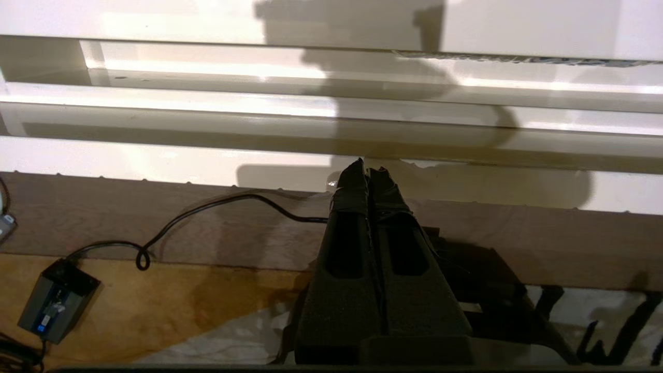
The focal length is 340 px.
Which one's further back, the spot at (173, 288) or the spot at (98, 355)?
The spot at (98, 355).
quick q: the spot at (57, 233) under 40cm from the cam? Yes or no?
No.
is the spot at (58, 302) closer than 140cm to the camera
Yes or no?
Yes.
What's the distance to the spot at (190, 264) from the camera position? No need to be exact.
74cm.
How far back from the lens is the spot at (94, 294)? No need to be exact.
80cm.
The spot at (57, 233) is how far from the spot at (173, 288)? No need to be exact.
27cm.
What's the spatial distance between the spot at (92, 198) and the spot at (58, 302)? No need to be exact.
27cm.
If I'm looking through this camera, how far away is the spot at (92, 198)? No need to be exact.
68cm.
